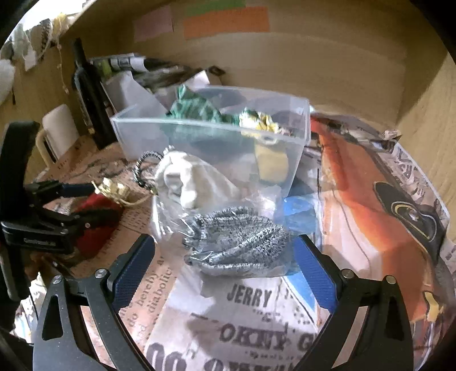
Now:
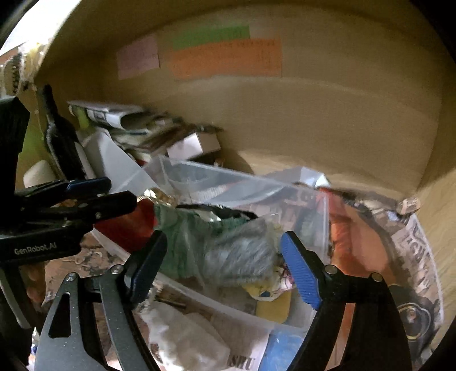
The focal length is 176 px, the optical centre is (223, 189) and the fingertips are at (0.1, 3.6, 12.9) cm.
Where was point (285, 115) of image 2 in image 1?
[274, 59]
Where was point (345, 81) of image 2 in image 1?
[319, 34]
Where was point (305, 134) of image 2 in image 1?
[290, 73]
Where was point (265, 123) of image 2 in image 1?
[259, 65]
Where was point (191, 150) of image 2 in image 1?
[200, 83]
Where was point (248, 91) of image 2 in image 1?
[244, 44]
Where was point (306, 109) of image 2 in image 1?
[290, 54]
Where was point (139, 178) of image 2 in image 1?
[155, 108]
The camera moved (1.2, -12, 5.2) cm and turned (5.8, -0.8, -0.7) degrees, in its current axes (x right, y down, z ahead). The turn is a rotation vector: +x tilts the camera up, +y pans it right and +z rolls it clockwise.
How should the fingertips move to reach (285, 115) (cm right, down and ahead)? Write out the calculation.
In image 1: (274, 59)
Lens distortion: too large to triangulate
Depth ≈ 25.3 cm
Right of the camera ≈ 9.9 cm
Down from the camera ≈ -11.9 cm
From the fingertips = (right, down, depth) − fingertips = (9.9, -11.9, 25.3) − (0.1, 3.6, 12.9) = (9.8, -15.5, 12.4) cm
Between the fingers? no
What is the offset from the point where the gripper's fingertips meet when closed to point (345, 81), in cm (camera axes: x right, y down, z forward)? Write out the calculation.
In image 1: (319, 34)
Lens distortion: too large to triangulate
Depth ≈ 17.4 cm
Right of the camera ≈ 17.8 cm
Down from the camera ≈ -15.8 cm
From the fingertips = (right, down, depth) − fingertips = (17.8, -15.8, 17.4) − (0.1, 3.6, 12.9) = (17.7, -19.4, 4.5) cm
Between the fingers? no
